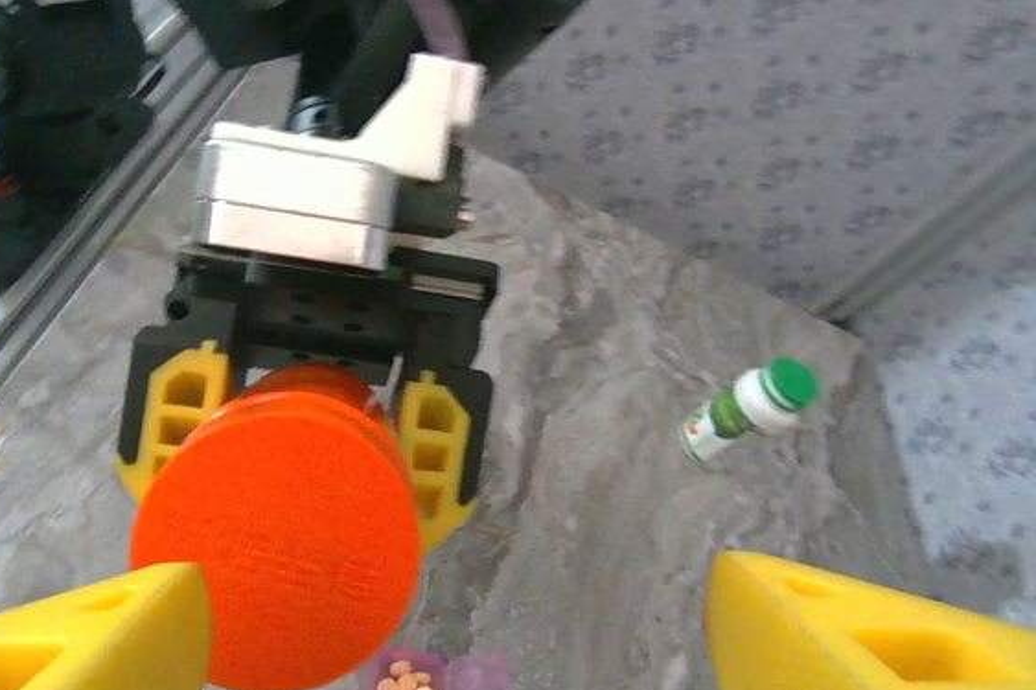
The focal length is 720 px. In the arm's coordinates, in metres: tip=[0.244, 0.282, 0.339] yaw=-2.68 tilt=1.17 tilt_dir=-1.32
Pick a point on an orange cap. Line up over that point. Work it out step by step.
Orange cap: at (286, 495)
Where the gripper would land: (351, 668)
Gap right in the picture ≈ -0.018 m
Gap up in the picture ≈ 0.022 m
Picture right, in the arm's axes = (cos(yaw), sin(yaw)) = (cos(-2.68), sin(-2.68)) = (-0.895, -0.445)
Picture up, in the arm's axes = (-sin(yaw), cos(yaw)) = (0.445, -0.895)
Move = gap right × picture right + gap up × picture up = -0.018 × (-0.895, -0.445) + 0.022 × (0.445, -0.895) = (0.026, -0.012) m
Goal = tip + move = (0.244, 0.282) + (0.026, -0.012) = (0.270, 0.270) m
Distance to move = √(0.026² + (-0.012)²) = 0.029 m
Lined up before moving (within 0.02 m)? 0.029 ≥ 0.02, so no
